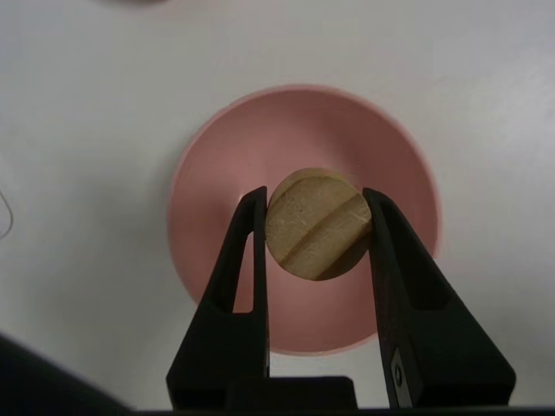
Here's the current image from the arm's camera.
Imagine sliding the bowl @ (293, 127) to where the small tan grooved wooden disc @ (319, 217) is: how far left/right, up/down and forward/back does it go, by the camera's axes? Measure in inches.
Right by 0.1 in / down by 2.2 in / back by 5.4 in
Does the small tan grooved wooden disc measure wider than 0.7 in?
Yep
